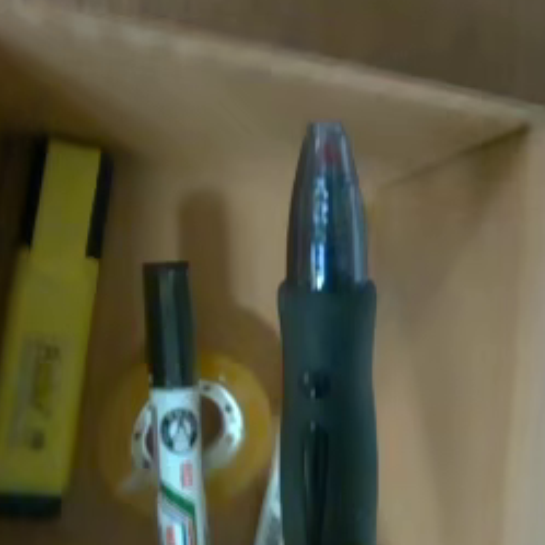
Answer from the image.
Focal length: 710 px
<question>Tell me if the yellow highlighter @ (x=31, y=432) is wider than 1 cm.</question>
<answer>Yes.</answer>
